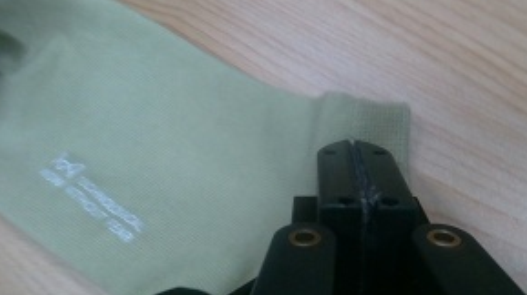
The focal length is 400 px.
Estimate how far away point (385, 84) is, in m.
0.128
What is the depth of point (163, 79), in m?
0.135
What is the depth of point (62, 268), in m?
0.116
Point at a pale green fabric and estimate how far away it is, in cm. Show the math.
Location: (139, 153)
Edges: (92, 278), (180, 37)
Size in the image = √((180 − 92)² + (278 − 37)²) = 257 px
Actual size ≈ 8.4 cm
Distance = focal length × actual size ÷ size in the image = 400 × 8.4 ÷ 257 = 13.1 cm
